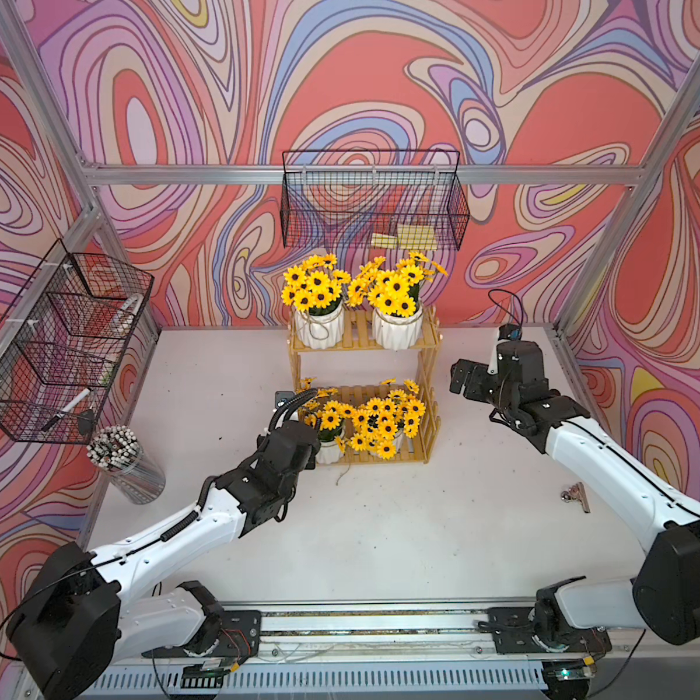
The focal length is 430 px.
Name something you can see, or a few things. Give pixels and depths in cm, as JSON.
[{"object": "yellow sticky notes pad", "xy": [423, 237], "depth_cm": 84.7}, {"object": "clear cup of pencils", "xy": [115, 450], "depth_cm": 77.1}]
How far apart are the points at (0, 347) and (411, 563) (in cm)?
80.7
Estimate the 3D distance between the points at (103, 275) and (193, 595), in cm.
72.2
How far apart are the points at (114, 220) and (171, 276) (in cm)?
18.5
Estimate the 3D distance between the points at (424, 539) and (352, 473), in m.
0.20
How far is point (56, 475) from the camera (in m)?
0.84
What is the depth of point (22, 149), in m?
0.76
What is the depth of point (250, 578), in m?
0.85
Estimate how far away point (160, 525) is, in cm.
50.0
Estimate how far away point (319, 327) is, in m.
0.76
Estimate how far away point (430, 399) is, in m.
0.89
